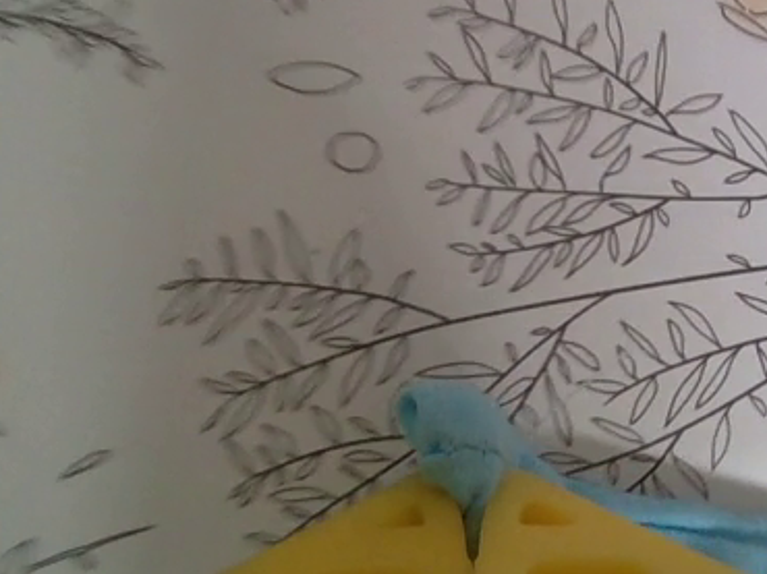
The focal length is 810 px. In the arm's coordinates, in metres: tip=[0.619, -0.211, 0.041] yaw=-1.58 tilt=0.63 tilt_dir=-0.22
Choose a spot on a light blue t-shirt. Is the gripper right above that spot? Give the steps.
Light blue t-shirt: at (455, 436)
Going straight down, the gripper lands at: (460, 499)
Offset right in the picture ≈ -0.002 m
Offset up in the picture ≈ 0.009 m
Picture right, in the arm's axes = (cos(yaw), sin(yaw)) = (cos(-1.58), sin(-1.58)) = (-0.009, -1.000)
Picture up, in the arm's axes = (-sin(yaw), cos(yaw)) = (1.000, -0.009)
Move = offset right × picture right + offset up × picture up = -0.002 × (-0.009, -1.000) + 0.009 × (1.000, -0.009) = (0.009, 0.002) m
Goal = tip + move = (0.619, -0.211) + (0.009, 0.002) = (0.628, -0.209) m
Length of the move = √(0.009² + 0.002²) = 0.009 m
Lined up (within 0.02 m)? 0.009 < 0.02, so yes
